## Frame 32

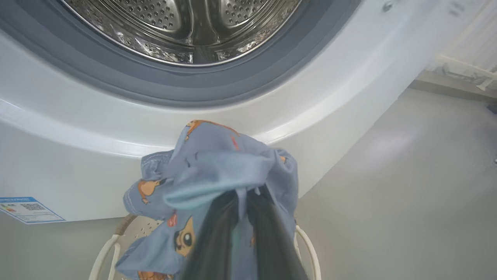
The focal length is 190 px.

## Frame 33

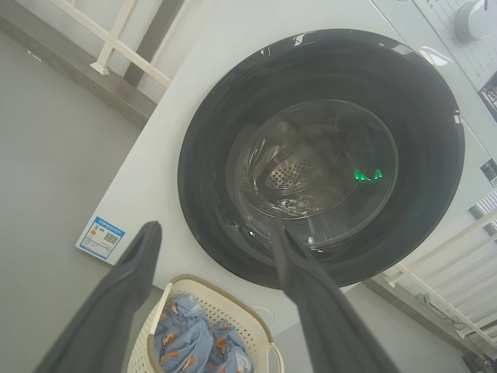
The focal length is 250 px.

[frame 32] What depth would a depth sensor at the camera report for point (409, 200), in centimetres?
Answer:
about 57.8 centimetres
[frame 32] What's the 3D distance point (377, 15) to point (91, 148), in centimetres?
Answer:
about 33.2 centimetres
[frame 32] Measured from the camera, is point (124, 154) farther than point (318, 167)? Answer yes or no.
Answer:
no
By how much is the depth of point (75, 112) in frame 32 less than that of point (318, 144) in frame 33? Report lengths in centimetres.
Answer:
28.9 centimetres
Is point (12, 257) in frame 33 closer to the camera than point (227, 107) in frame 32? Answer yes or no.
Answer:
no
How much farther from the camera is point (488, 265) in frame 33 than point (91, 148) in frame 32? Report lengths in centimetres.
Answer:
135.8 centimetres
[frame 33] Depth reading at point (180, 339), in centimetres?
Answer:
about 47.9 centimetres
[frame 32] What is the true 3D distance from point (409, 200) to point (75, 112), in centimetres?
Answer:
about 81.8 centimetres
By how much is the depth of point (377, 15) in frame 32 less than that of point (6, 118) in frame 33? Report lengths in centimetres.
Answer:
47.7 centimetres
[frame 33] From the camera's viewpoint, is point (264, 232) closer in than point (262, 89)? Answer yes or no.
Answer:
no
